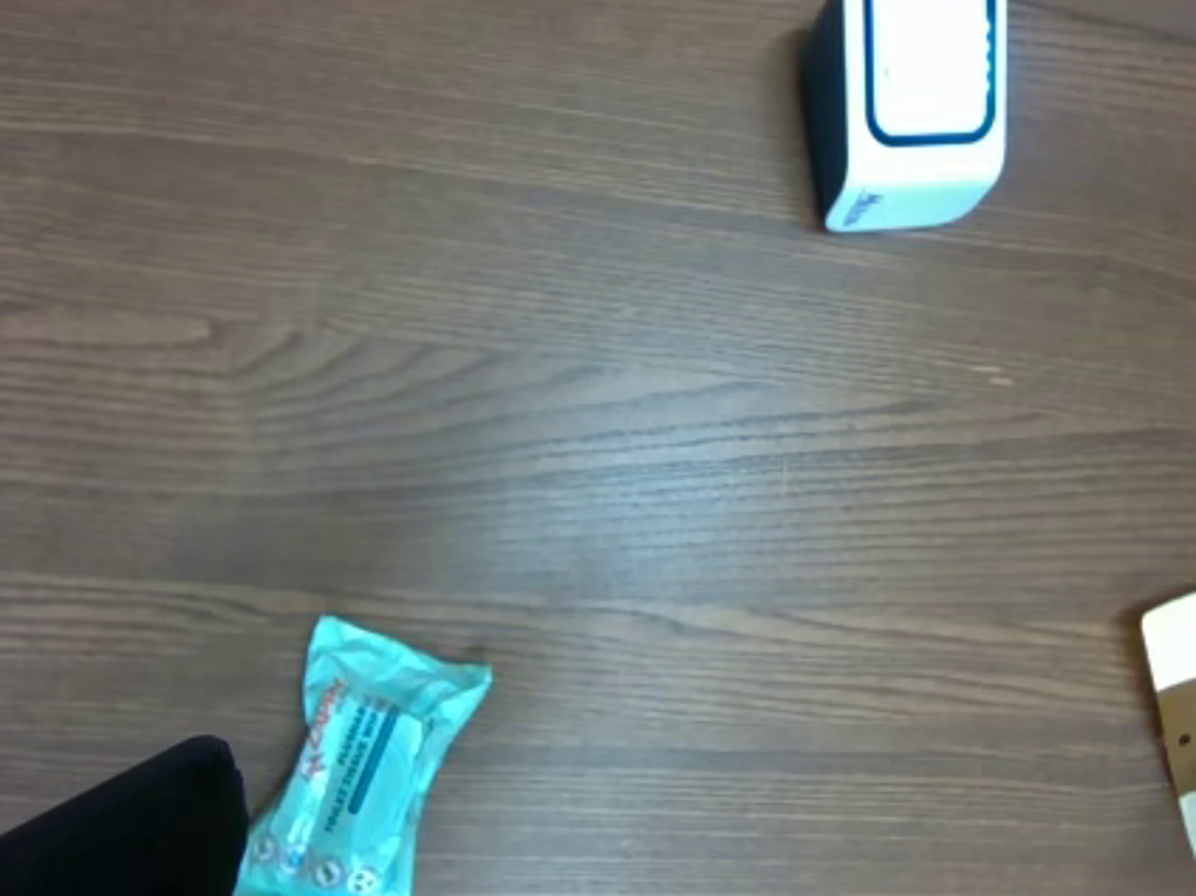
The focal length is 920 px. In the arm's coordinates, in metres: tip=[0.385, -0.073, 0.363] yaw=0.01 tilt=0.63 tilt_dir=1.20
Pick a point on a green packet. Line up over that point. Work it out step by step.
Green packet: pixel (391, 702)
Going straight down, the gripper lands at: (512, 626)
Offset right in the image ≈ -0.053 m
Offset up in the image ≈ -0.033 m
Image right, in the arm's axes = (cos(yaw), sin(yaw)) = (cos(0.01), sin(0.01)) = (1.000, 0.010)
Image up, in the arm's axes = (-sin(yaw), cos(yaw)) = (-0.010, 1.000)
Move = offset right × image right + offset up × image up = -0.053 × (1.000, 0.010) + (-0.033) × (-0.010, 1.000) = (-0.053, -0.034) m
Goal = tip + move = (0.385, -0.073) + (-0.053, -0.034) = (0.332, -0.107) m
Distance to move = √((-0.053)² + (-0.034)²) = 0.063 m
Lined up to begin with (within 0.02 m)? 0.063 ≥ 0.02, so no
